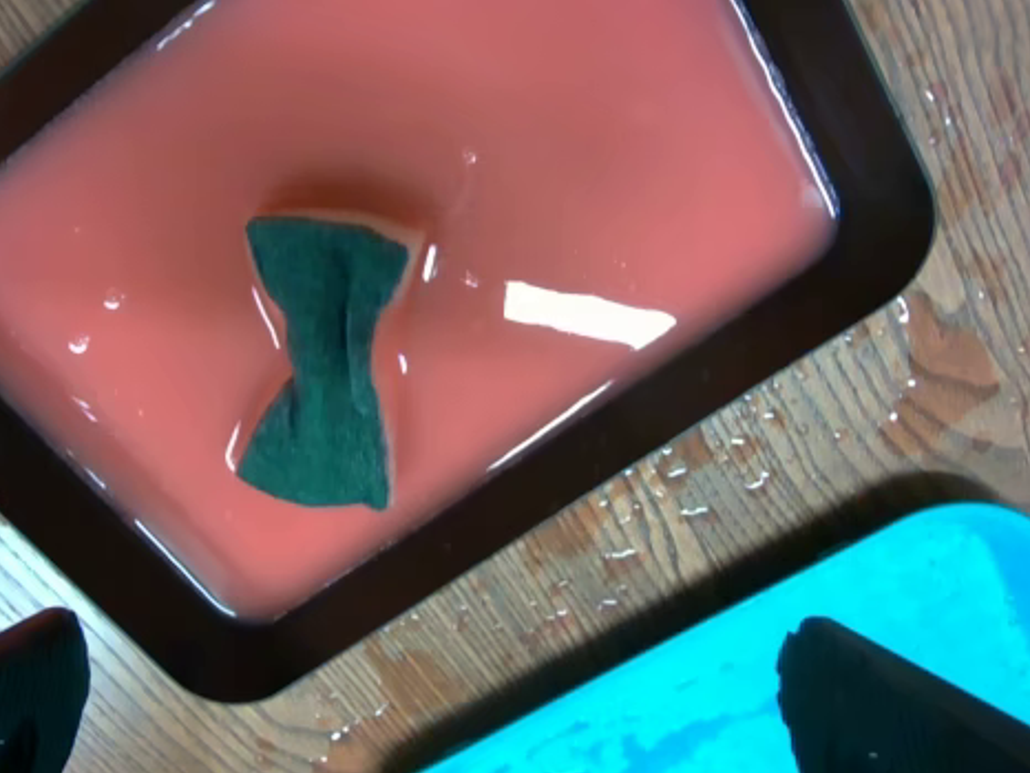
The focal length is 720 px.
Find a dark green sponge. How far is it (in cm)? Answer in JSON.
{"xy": [332, 263], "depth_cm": 20.3}
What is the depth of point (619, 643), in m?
0.287
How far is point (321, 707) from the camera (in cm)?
29.0
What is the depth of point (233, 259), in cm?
22.4
